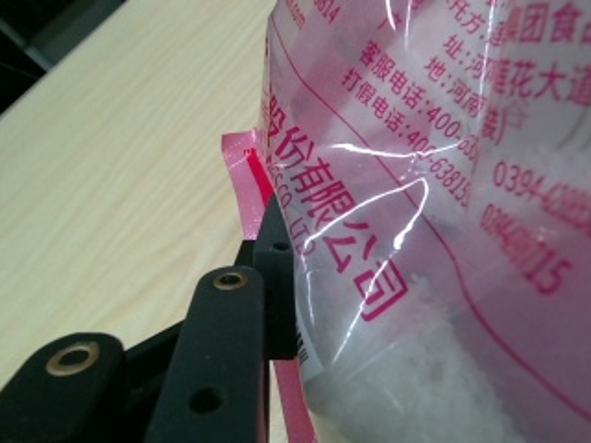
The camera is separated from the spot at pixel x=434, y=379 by 6.9 cm.
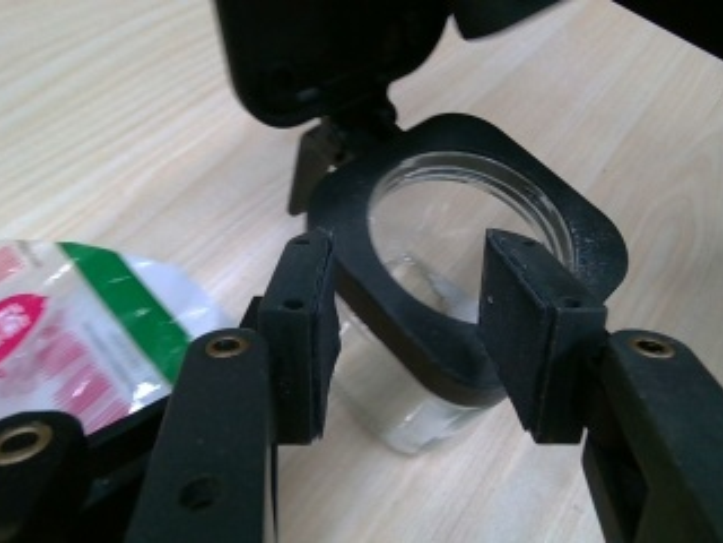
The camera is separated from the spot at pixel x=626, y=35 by 35.7 cm.
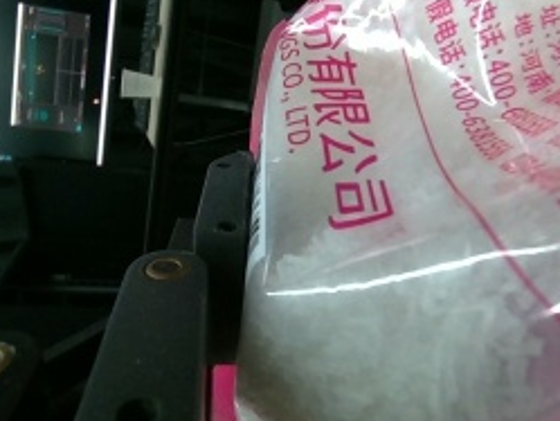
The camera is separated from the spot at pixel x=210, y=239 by 9.1 cm.
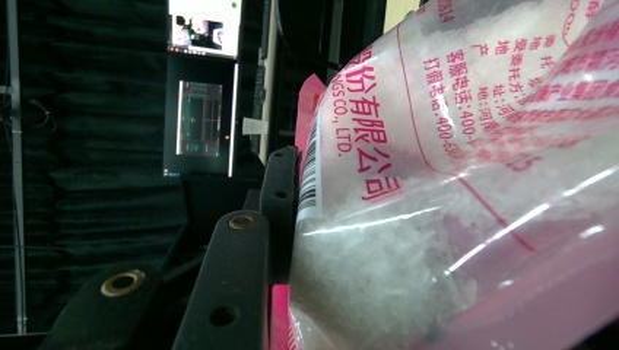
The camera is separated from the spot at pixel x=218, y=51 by 166.8 cm.
